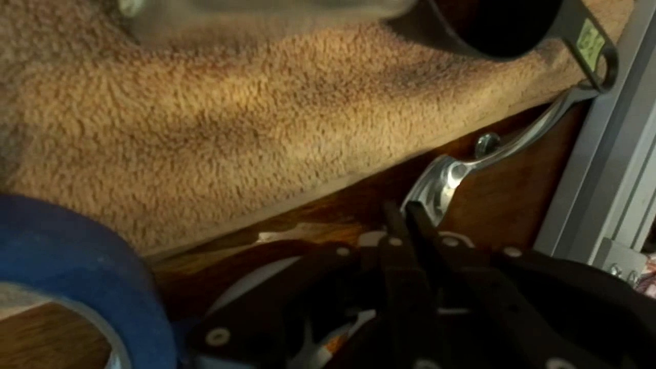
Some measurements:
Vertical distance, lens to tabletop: 0.133 m
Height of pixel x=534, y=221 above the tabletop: 0.000 m
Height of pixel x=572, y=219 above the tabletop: 0.024 m
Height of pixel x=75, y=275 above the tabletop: 0.029 m
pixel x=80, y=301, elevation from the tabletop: 0.029 m
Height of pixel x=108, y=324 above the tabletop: 0.029 m
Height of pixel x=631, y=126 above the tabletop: 0.031 m
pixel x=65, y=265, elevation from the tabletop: 0.028 m
